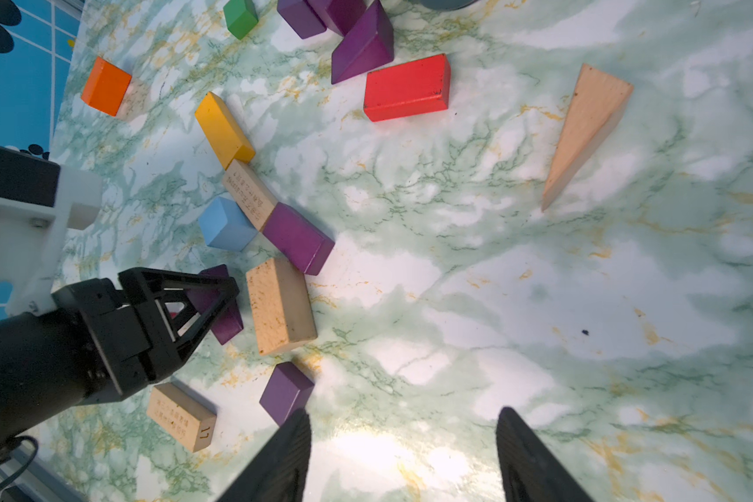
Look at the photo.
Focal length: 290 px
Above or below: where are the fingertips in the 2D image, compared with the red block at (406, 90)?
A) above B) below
B

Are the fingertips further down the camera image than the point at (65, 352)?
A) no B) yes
B

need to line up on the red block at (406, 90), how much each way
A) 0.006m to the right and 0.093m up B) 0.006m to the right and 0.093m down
A

